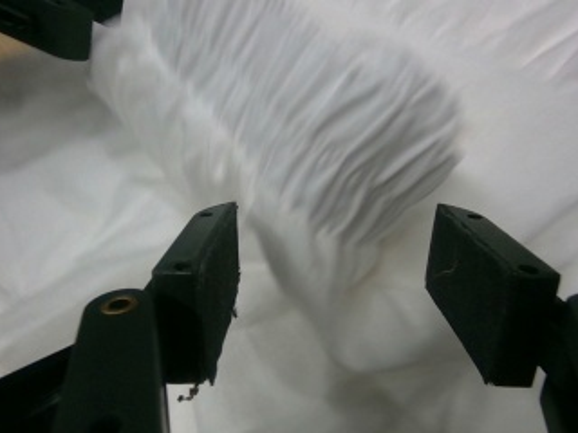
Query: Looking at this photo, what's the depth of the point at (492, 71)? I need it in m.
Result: 0.222
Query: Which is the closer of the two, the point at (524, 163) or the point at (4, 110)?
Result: point at (524, 163)
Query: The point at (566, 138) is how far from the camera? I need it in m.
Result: 0.187
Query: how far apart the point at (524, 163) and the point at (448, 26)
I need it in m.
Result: 0.122
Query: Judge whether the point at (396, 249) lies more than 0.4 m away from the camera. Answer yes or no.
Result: no
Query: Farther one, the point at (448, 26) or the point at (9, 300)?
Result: point at (448, 26)
